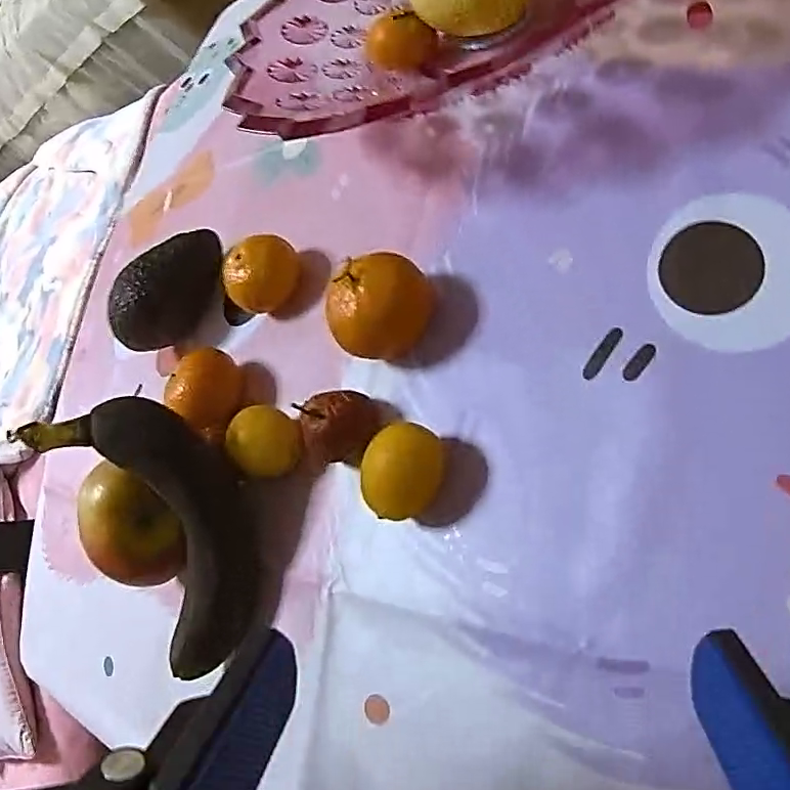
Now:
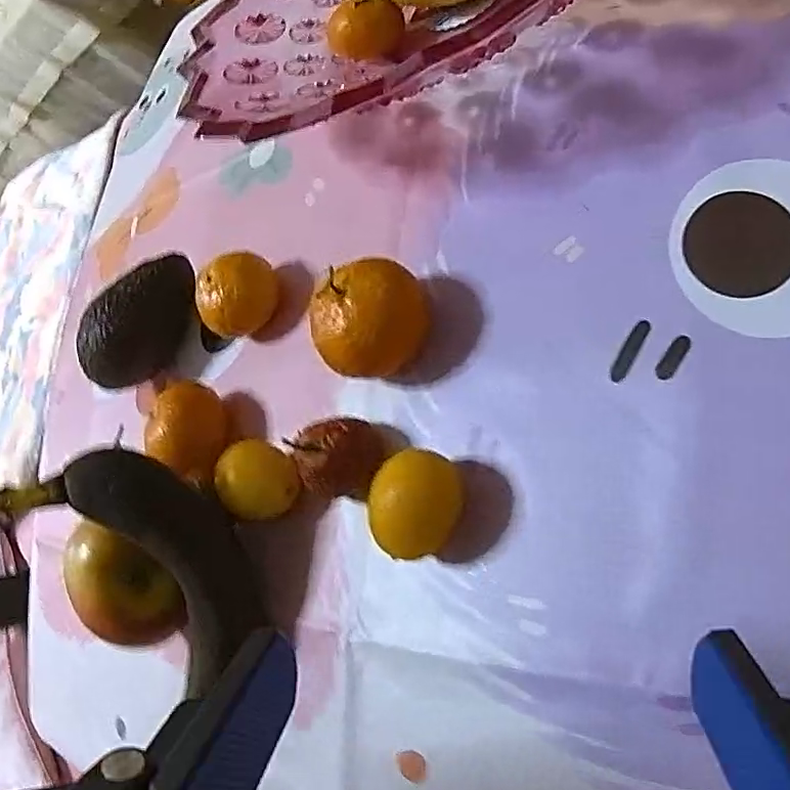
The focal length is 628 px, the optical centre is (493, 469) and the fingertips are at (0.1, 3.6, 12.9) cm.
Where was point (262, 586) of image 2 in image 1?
[259, 540]
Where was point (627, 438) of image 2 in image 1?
[593, 429]
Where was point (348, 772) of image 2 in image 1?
[320, 715]
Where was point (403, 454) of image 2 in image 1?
[396, 427]
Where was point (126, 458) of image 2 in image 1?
[149, 407]
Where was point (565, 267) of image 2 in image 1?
[555, 276]
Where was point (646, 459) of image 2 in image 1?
[608, 449]
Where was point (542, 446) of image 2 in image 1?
[519, 431]
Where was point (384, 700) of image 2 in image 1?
[357, 648]
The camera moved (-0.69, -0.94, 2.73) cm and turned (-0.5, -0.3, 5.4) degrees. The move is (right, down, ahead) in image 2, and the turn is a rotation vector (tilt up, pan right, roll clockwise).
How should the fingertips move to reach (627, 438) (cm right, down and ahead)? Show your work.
Same point in image 1: (593, 429)
Lens distortion: small
Corrected for the turn = (593, 429) rotated by (0.5, 0.3, -5.4) degrees = (592, 414)
Parallax in x = 592 − 627 = -35 px
Pixels from centre = 592 − 493 = 99 px
Depth = (focal length × move right − pixels from centre × move ahead) / parallax = (628 × (-0.69) − 99 × 2.73) / (-35) = (-433.32 − 270.27) / (-35) = -703.59 / (-35) = 20.1 cm
Right of the camera = (x − centre x) × depth / focal length = (627 − 493) × 20.1 / 628 = 4.3 cm
Down from the camera = (y − centre y) × depth / focal length = (438 − 469) × 20.1 / 628 = -1.0 cm
From the fingertips = (right, down, depth) − fingertips = (4.3, -1.0, 20.1) − (0.1, 3.6, 12.9) = (4.2, -4.6, 7.2) cm
If I closed now, would that point be between the fingertips? no
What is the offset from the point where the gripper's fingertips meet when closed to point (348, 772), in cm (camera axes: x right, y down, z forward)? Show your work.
Same point in image 1: (320, 715)
Lens distortion: too large to triangulate
Depth ≈ 22.0 cm
Right of the camera ≈ -5.7 cm
Down from the camera ≈ 11.8 cm
From the fingertips = (right, down, depth) − fingertips = (-5.7, 11.8, 22.0) − (0.1, 3.6, 12.9) = (-5.8, 8.2, 9.1) cm
If I closed now, would that point be between the fingertips? no
